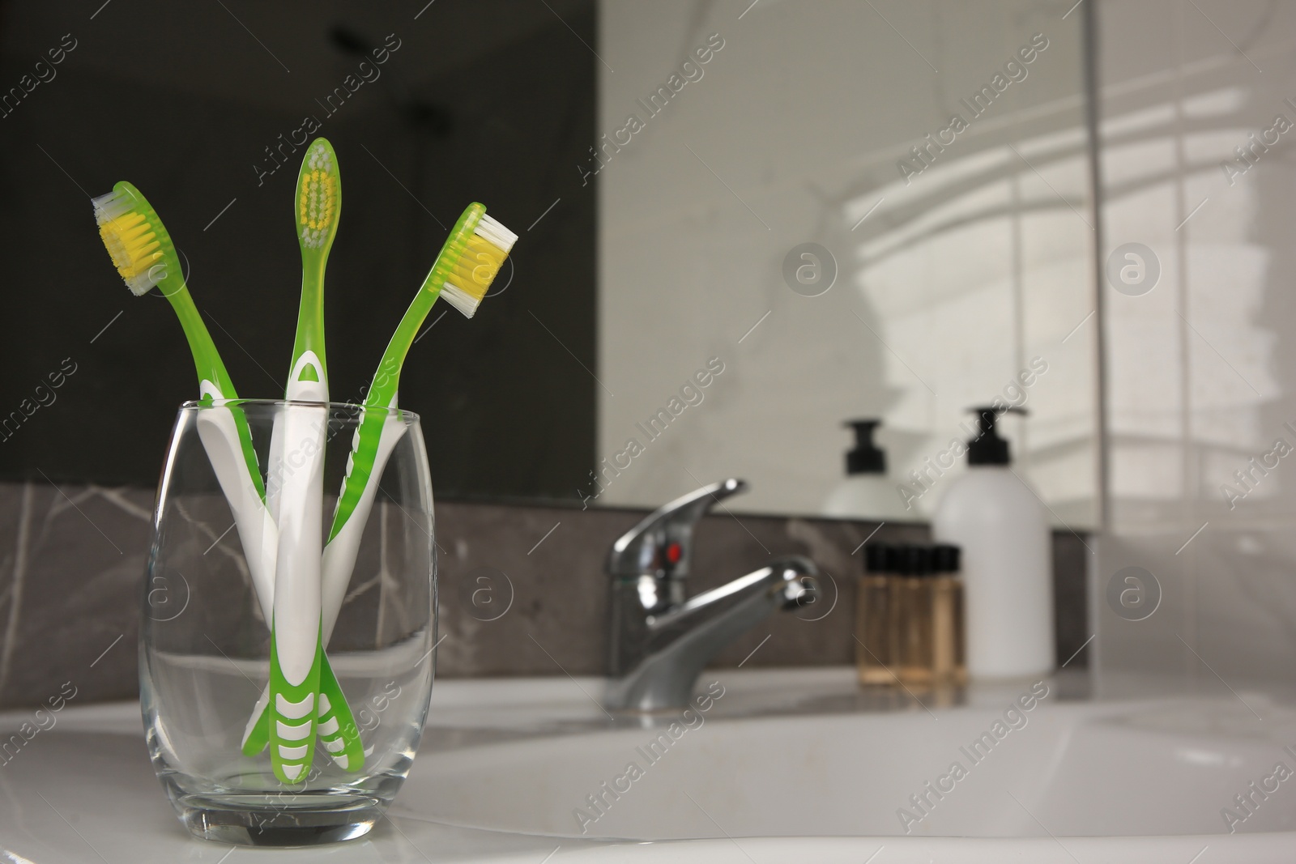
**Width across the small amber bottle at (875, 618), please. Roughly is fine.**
2 cm

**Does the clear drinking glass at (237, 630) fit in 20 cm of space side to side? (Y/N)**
Y

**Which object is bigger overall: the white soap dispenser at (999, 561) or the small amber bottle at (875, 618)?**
the white soap dispenser

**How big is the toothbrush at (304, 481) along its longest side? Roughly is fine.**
19 cm

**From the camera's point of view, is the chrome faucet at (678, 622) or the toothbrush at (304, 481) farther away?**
the chrome faucet

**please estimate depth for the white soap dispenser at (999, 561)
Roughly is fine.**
100 cm

